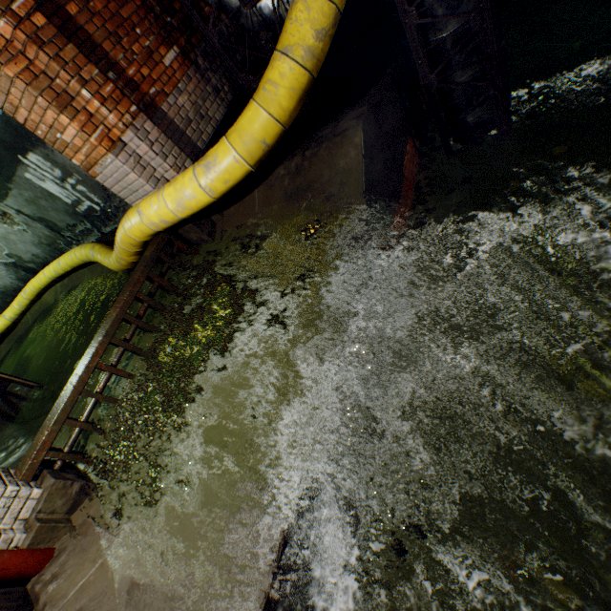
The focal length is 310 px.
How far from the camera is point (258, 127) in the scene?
290 cm

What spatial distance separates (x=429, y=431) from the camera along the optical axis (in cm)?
458

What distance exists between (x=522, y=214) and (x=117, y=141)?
562 cm

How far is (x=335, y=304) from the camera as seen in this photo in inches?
117

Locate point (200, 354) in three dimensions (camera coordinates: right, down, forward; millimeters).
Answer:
(-1181, 550, 3420)

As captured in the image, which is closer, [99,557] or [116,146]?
[99,557]

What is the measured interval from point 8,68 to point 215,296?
109 inches

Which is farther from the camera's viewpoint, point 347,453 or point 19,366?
point 19,366

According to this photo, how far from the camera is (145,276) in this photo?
3.76 m

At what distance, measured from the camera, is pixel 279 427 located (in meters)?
2.57

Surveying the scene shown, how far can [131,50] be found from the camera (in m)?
3.56

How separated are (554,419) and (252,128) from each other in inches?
243

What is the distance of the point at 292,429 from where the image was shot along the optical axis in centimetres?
251

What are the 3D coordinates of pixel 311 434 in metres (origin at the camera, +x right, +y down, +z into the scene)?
(0.05, 1.03, 2.43)

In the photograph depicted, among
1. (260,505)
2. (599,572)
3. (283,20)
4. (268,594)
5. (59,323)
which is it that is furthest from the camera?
(59,323)

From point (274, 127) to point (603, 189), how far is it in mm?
7714

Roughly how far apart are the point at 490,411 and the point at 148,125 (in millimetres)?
6601

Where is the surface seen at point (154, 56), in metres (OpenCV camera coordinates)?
(-1.87, -3.07, 3.77)

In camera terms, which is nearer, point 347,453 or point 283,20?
point 347,453

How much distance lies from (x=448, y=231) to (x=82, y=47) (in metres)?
5.62

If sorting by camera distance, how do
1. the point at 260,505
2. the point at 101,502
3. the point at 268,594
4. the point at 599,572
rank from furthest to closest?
the point at 599,572, the point at 101,502, the point at 260,505, the point at 268,594

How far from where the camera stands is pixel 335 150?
3.04 m

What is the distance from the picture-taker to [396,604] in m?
2.94
